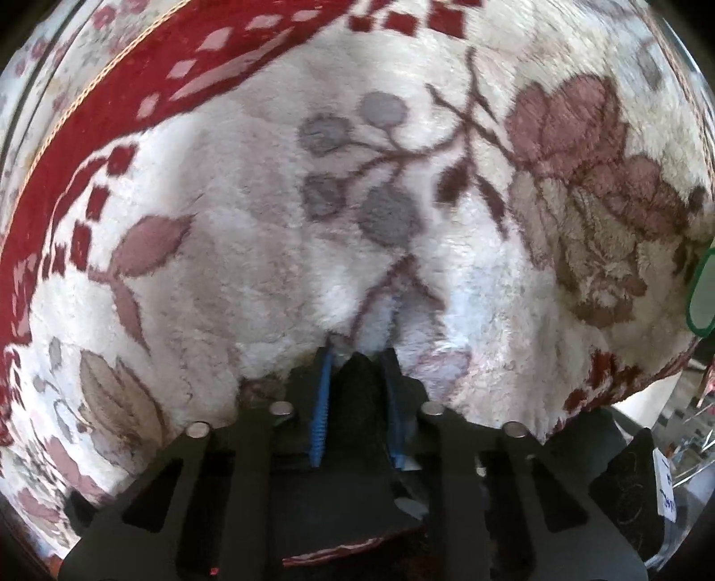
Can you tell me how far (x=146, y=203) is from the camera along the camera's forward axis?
0.082m

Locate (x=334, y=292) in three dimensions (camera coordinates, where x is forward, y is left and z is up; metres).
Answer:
(0.094, 0.007, 0.000)

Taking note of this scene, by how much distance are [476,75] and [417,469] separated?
16.4 cm

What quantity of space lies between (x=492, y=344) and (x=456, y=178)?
7.1 cm

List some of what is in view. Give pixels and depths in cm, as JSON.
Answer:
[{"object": "blanket", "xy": [268, 250], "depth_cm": 9.1}, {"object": "pants", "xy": [358, 402], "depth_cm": 9.2}]

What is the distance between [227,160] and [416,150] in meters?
0.071

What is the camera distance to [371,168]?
9.1 centimetres

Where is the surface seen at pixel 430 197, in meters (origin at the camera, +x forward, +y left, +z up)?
(0.095, -0.028, 0.035)

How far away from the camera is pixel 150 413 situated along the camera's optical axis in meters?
0.089

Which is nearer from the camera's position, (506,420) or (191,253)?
(191,253)

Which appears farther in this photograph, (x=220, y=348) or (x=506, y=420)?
(x=506, y=420)

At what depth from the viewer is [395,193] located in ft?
0.306

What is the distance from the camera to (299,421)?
0.231 ft

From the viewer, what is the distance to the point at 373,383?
97 mm

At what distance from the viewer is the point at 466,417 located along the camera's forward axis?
0.110 m

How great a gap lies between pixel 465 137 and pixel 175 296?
13.2 centimetres

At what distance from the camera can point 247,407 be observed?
0.097 m
